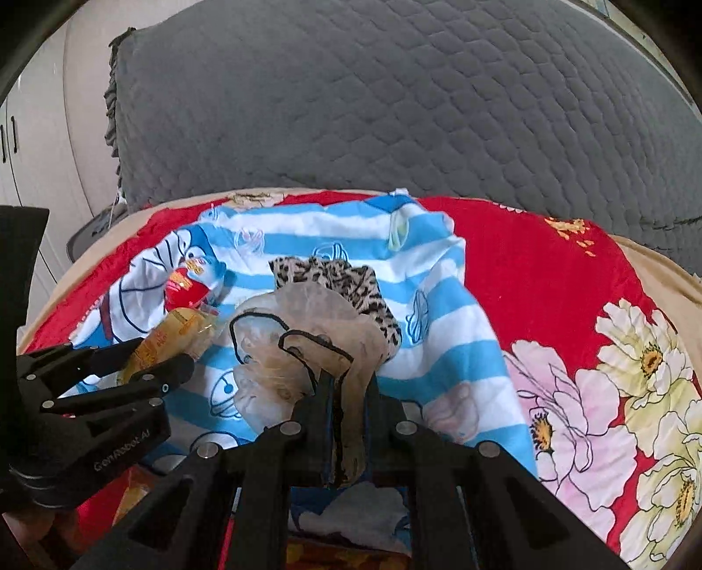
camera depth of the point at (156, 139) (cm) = 42.2
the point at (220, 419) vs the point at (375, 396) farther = point at (220, 419)
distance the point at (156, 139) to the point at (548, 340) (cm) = 78.8
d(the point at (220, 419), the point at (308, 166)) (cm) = 44.3
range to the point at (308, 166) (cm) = 44.5
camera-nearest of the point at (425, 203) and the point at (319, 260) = point at (319, 260)
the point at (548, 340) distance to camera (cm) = 16.7
